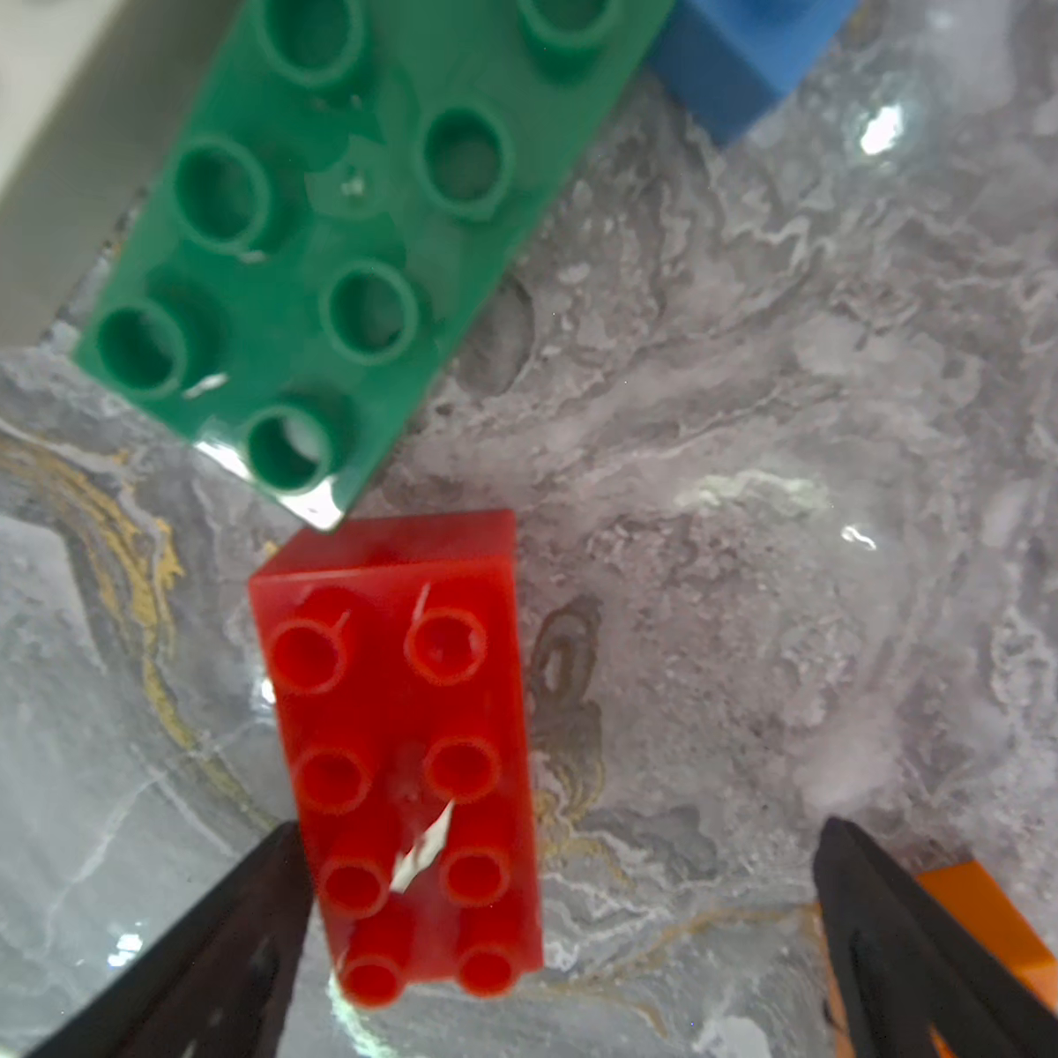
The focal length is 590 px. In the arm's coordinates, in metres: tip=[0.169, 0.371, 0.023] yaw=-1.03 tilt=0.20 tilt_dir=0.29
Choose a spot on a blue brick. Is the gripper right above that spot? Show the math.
Blue brick: pixel (738, 47)
Where the gripper would land: (559, 807)
Gap right in the picture ≈ 0.015 m
Gap up in the picture ≈ 0.099 m
Picture right, in the arm's axes = (cos(yaw), sin(yaw)) = (cos(-1.03), sin(-1.03)) = (0.515, -0.857)
Picture up, in the arm's axes = (-sin(yaw), cos(yaw)) = (0.857, 0.515)
Move = gap right * picture right + gap up * picture up = 0.015 * (0.515, -0.857) + 0.099 * (0.857, 0.515) = (0.093, 0.038) m
New position = tip + move = (0.169, 0.371) + (0.093, 0.038) = (0.262, 0.409) m
Distance to move = sqrt(0.093^2 + 0.038^2) = 0.100 m
Lined up (within 0.02 m)? 0.100 >= 0.02, so no
